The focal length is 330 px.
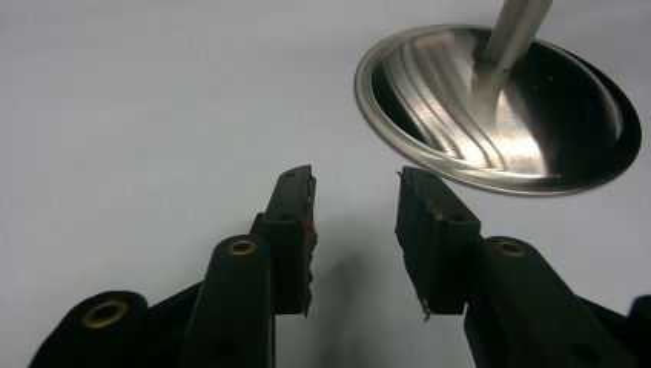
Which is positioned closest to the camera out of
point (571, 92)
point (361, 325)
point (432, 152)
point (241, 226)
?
point (361, 325)

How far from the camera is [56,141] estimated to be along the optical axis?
0.523 feet

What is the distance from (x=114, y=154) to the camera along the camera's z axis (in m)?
0.155

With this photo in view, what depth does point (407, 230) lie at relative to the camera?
8.7cm

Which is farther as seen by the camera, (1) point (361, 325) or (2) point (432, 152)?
(2) point (432, 152)

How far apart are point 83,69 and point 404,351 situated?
0.228 meters

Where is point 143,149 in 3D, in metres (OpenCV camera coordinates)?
(-0.086, -0.017, 0.157)

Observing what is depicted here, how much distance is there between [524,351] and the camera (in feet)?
0.152

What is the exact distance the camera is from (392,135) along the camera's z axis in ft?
0.520

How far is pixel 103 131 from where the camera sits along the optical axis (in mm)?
165

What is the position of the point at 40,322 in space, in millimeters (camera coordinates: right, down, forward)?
(-93, 45, 108)

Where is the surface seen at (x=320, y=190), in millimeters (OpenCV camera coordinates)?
(-2, 3, 142)

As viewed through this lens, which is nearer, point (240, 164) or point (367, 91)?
point (240, 164)

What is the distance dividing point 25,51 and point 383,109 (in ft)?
0.745

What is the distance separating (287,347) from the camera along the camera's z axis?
0.342 feet

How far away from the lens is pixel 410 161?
15.3 cm

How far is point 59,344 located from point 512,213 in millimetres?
145

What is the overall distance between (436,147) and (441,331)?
0.080m

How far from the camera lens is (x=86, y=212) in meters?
0.134

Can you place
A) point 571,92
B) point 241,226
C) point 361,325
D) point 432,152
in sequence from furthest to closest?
1. point 571,92
2. point 432,152
3. point 241,226
4. point 361,325

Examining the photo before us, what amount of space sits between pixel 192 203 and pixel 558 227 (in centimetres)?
14.8

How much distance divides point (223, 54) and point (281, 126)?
3.10 inches

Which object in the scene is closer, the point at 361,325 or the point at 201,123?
the point at 361,325
